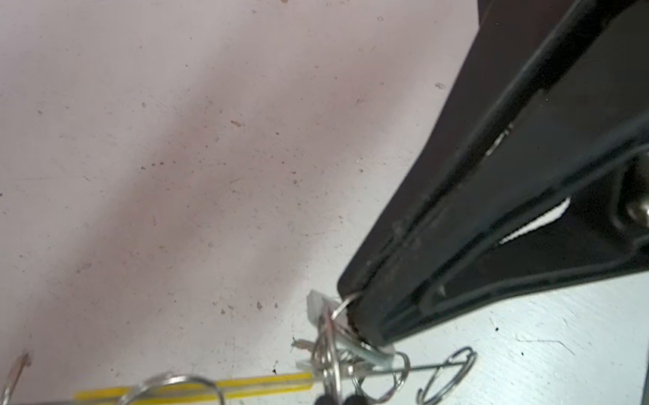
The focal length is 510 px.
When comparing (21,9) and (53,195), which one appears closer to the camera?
(53,195)

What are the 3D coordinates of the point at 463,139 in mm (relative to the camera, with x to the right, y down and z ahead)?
(28, -12, 100)

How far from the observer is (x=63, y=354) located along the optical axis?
28.1 cm

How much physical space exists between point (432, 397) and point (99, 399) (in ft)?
0.577

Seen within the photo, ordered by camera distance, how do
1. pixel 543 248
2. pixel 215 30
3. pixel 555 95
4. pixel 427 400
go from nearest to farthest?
pixel 555 95 < pixel 543 248 < pixel 427 400 < pixel 215 30

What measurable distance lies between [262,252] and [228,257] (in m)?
0.020

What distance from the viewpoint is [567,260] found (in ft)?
0.393

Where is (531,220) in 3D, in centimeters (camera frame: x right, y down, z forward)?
(4.1, 0.3, 10.0)

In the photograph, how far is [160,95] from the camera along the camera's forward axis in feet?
1.113

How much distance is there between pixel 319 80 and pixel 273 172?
7.6 cm

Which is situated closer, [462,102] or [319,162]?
[462,102]

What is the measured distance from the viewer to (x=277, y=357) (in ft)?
0.956

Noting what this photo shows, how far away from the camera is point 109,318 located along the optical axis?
0.289 meters

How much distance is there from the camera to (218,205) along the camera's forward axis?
0.317m

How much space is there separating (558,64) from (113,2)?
34.8 centimetres

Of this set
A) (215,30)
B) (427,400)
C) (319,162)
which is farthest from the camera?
(215,30)

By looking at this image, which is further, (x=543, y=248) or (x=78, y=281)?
(x=78, y=281)

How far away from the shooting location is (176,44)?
1.163 ft

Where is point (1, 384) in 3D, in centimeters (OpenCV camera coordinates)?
(-16.3, 8.4, 27.3)

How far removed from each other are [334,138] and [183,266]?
12.3 centimetres

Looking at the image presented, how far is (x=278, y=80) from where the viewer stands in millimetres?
353

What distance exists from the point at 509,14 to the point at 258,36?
28.7 cm

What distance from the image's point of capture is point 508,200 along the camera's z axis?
0.094 m
